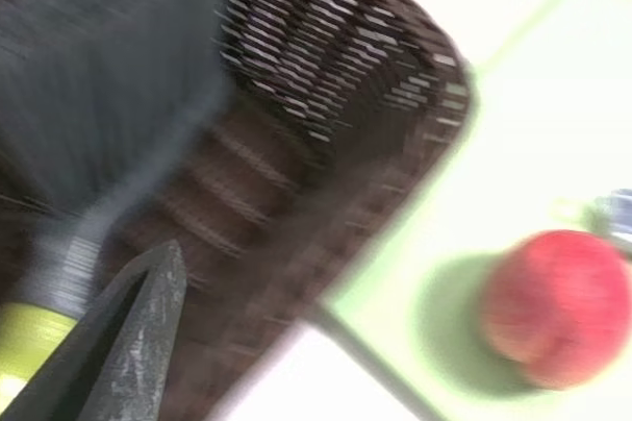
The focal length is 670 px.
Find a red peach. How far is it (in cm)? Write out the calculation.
Position in the image: (561, 299)
Edges: (506, 255), (616, 355)
Size in pixels = √((616 − 506)² + (355 − 255)²) = 149 px
Actual size ≈ 6.5 cm
Distance = focal length × actual size / size in pixels = 670 × 6.5 / 149 = 29.2 cm
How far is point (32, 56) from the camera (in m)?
0.208
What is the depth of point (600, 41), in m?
0.417
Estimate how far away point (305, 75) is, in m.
0.314
